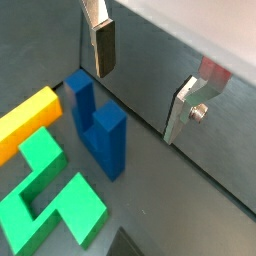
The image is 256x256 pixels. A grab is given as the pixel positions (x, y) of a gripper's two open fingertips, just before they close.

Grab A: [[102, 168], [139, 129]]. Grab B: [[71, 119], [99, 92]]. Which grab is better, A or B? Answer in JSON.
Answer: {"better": "B", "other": "off_balance"}

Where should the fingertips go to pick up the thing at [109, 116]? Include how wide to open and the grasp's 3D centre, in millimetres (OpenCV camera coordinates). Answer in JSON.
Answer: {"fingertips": [[81, 147], [122, 108]], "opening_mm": 77, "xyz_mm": [-30, -3, 222]}

